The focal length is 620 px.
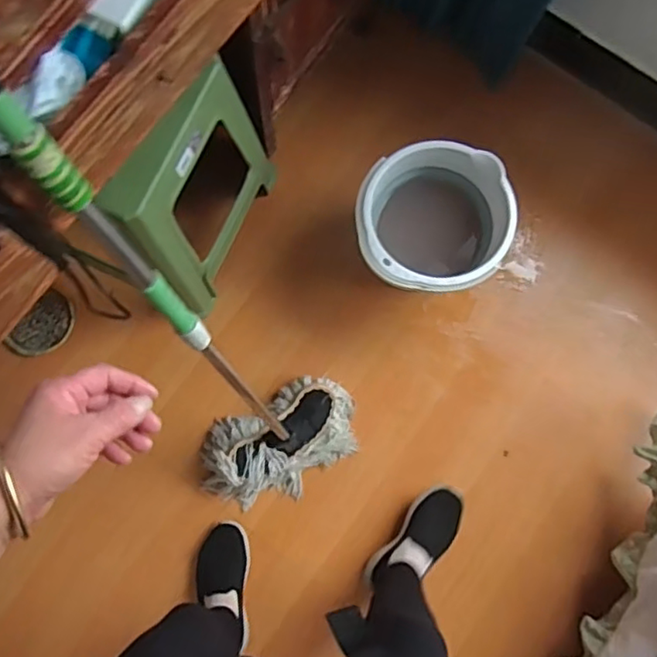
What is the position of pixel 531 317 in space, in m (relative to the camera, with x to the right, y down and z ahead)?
(0.450, -0.025, 1.397)

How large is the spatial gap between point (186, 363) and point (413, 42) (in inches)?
32.88

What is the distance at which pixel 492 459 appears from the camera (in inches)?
52.17

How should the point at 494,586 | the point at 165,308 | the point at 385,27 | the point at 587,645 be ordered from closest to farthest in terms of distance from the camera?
1. the point at 165,308
2. the point at 587,645
3. the point at 494,586
4. the point at 385,27

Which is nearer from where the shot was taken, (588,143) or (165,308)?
(165,308)

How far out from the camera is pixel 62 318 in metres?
1.316

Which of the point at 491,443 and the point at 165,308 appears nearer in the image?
the point at 165,308

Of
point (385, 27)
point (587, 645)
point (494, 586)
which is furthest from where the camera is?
point (385, 27)

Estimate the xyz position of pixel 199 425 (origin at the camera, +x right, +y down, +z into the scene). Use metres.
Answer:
(-0.274, 0.205, 1.302)

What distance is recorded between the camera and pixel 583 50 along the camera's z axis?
4.510 feet

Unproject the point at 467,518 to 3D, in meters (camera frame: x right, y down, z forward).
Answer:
(0.284, 0.390, 1.299)

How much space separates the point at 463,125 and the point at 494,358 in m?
0.516

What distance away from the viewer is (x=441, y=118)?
1352 millimetres

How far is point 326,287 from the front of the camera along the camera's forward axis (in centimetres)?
134.7

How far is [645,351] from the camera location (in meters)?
1.383

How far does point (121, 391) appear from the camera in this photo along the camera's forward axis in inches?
18.05

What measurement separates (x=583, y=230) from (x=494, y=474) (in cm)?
57.2

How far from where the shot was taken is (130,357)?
4.383 feet

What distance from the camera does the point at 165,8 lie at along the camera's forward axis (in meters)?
0.586

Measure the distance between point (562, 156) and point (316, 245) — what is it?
1.882ft

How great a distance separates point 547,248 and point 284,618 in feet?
3.210

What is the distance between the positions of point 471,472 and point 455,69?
854mm

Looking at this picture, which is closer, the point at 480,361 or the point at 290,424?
the point at 290,424
